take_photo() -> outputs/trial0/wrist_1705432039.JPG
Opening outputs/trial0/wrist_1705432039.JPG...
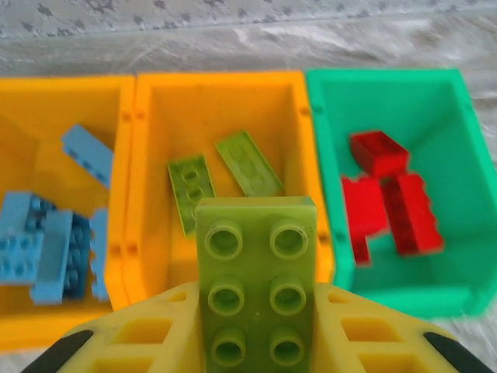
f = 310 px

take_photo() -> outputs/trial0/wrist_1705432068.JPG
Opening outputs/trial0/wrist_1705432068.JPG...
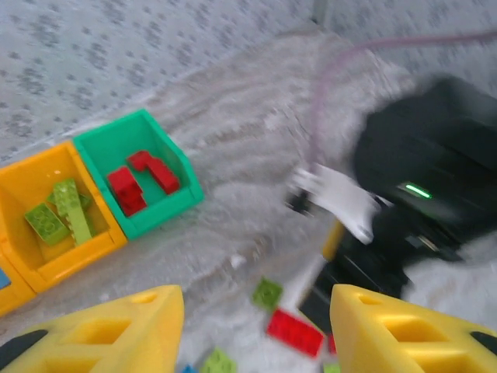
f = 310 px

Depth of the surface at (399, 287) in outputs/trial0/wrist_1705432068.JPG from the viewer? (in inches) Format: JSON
{"answer_in": 9.4}
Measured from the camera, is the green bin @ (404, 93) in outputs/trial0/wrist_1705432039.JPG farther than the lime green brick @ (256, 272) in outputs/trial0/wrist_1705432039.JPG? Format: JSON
{"answer": true}
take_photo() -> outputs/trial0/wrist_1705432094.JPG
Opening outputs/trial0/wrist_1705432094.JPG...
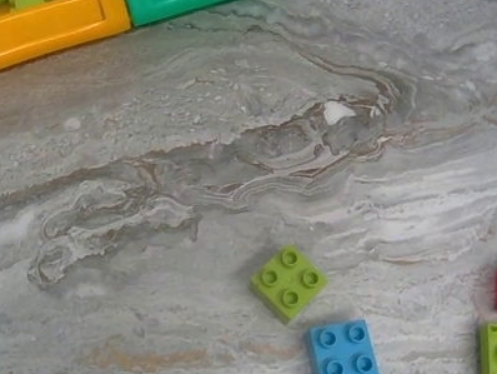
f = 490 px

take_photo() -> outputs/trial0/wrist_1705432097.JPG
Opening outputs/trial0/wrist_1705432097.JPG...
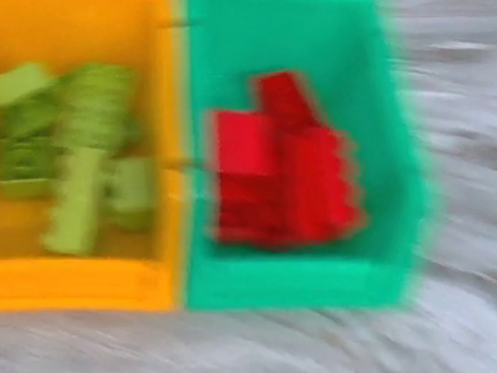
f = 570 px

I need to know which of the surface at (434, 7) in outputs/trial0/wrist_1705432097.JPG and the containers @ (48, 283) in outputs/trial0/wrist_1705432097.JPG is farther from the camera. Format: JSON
{"answer": "surface at (434, 7) in outputs/trial0/wrist_1705432097.JPG"}
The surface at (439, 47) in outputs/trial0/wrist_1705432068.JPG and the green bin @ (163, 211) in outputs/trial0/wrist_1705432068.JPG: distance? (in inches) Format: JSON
{"answer_in": 26.8}
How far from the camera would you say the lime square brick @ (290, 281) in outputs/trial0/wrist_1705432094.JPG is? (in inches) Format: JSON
{"answer_in": 10.7}
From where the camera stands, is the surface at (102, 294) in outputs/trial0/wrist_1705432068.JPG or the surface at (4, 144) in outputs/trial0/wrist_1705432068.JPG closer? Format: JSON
{"answer": "surface at (102, 294) in outputs/trial0/wrist_1705432068.JPG"}
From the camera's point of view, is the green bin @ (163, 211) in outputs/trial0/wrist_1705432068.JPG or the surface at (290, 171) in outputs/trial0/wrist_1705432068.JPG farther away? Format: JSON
{"answer": "surface at (290, 171) in outputs/trial0/wrist_1705432068.JPG"}
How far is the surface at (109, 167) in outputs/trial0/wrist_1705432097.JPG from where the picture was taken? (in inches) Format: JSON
{"answer_in": 12.5}
